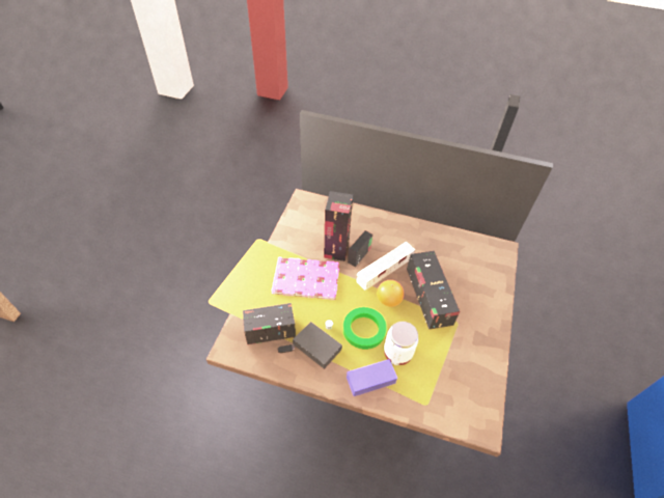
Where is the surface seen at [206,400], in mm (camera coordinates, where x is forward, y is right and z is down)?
(1911, -508, 618)

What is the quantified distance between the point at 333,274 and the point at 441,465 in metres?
0.950

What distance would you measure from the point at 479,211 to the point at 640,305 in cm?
130.2

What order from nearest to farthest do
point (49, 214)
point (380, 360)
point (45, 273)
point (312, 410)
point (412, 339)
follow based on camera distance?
point (412, 339)
point (380, 360)
point (312, 410)
point (45, 273)
point (49, 214)

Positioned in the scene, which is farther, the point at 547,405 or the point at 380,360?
the point at 547,405

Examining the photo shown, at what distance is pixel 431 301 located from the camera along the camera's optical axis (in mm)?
1234

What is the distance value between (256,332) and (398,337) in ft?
1.160

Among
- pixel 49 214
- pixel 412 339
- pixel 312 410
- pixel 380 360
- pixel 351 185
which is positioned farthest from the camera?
pixel 49 214

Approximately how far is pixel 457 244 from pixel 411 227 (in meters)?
0.150

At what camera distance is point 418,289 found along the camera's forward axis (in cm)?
130.4

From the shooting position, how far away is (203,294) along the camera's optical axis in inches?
87.94

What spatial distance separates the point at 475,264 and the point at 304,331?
1.848 feet

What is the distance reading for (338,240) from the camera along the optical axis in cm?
133.3

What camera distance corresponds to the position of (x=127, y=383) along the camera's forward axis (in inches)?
76.72

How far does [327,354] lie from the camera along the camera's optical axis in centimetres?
118.1

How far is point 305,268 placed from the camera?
136.9 centimetres

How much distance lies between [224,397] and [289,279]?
2.760 ft

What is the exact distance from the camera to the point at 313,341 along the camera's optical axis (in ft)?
3.943

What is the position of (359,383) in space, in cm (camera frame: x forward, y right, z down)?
(113.1, 6.6, 32.3)

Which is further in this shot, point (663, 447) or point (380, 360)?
point (663, 447)

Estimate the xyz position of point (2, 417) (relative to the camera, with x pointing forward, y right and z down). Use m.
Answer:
(1.848, -1.294, 0.662)

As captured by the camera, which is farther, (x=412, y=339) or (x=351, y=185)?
(x=351, y=185)

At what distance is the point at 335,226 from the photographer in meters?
1.291
